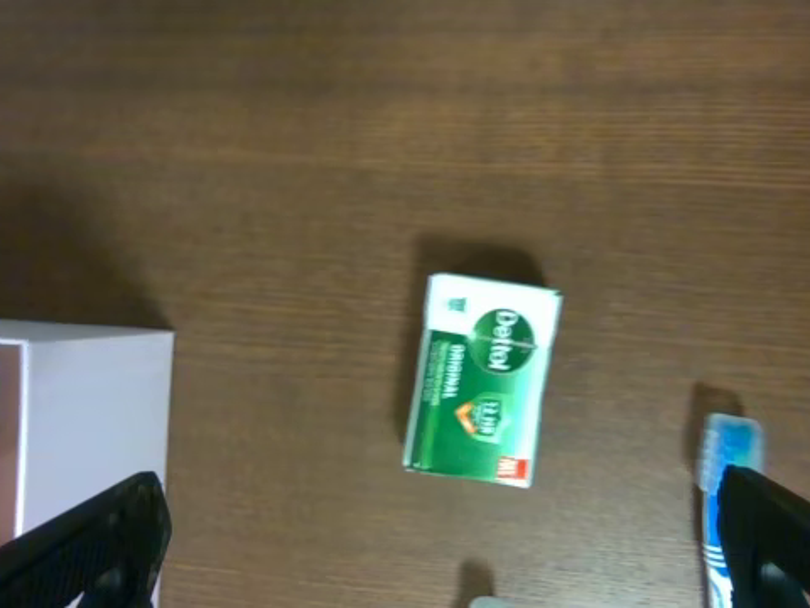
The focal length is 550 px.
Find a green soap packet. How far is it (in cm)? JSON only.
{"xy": [491, 318], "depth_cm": 23.6}
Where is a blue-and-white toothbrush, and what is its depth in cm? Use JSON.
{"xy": [731, 446], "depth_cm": 24.4}
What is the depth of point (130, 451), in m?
0.238
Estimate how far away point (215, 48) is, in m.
0.276
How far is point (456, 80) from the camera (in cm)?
26.9
